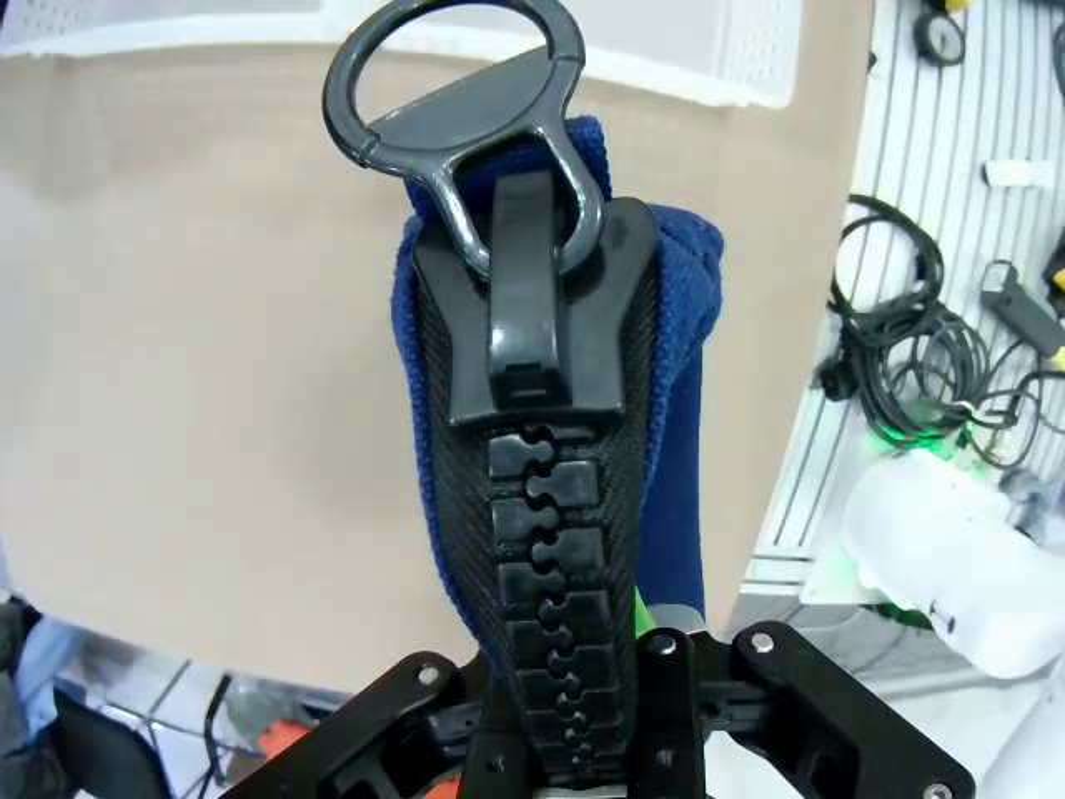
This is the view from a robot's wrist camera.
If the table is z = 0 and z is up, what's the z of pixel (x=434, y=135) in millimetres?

249mm

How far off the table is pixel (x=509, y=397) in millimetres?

273mm

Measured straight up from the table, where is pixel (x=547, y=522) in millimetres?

277mm

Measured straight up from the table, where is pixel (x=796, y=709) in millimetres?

274mm

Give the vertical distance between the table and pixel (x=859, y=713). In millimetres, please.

282mm

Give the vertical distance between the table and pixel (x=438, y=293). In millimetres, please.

258mm

